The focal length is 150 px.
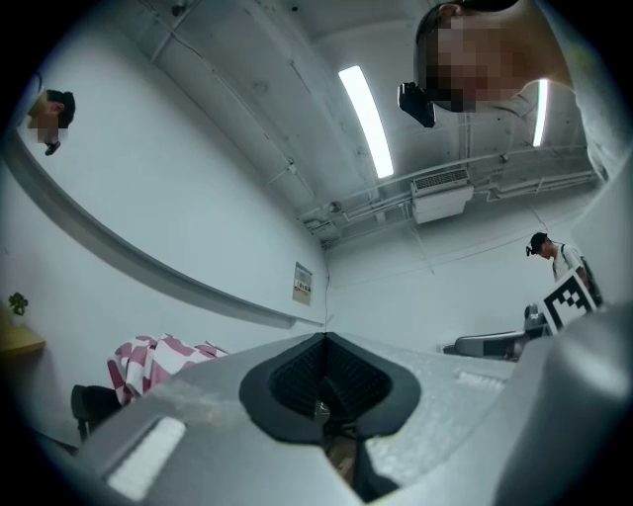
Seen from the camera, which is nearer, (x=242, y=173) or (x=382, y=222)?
(x=242, y=173)

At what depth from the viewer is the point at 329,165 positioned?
1883mm

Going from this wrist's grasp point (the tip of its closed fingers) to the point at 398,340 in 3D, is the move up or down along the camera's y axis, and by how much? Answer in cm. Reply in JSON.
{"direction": "down", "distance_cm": 108.0}

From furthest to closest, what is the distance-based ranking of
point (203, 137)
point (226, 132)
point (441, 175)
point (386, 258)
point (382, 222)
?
1. point (382, 222)
2. point (386, 258)
3. point (441, 175)
4. point (226, 132)
5. point (203, 137)

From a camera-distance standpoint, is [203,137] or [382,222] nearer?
[203,137]

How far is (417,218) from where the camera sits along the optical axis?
2059mm

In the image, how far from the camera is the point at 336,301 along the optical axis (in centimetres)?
239.0

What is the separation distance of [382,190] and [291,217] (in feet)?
5.115

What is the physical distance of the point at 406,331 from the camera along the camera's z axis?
1.715 meters

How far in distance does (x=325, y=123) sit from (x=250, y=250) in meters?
1.702

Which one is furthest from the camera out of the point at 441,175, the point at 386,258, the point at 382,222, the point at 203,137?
the point at 382,222

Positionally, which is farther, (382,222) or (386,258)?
(382,222)

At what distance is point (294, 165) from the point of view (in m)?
1.546

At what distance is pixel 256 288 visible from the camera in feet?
4.256

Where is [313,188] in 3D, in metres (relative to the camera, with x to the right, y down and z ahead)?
(-0.112, -1.039, 2.165)

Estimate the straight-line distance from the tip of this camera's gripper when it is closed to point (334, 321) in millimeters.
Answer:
2356

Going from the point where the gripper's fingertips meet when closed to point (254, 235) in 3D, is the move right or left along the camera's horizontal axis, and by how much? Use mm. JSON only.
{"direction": "left", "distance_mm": 676}

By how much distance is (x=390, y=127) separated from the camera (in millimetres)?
1449

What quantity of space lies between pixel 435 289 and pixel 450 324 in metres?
0.525

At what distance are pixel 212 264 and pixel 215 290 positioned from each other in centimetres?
19.9

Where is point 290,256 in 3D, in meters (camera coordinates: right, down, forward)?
(-0.391, 0.007, 1.918)

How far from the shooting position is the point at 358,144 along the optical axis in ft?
4.954

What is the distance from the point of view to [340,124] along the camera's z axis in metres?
1.323

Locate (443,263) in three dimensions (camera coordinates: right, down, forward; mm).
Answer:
(1818, 110, 1839)

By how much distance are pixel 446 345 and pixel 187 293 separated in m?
2.694

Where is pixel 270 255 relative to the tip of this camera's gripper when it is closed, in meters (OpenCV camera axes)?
(-0.553, -0.058, 1.476)

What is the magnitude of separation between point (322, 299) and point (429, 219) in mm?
2168
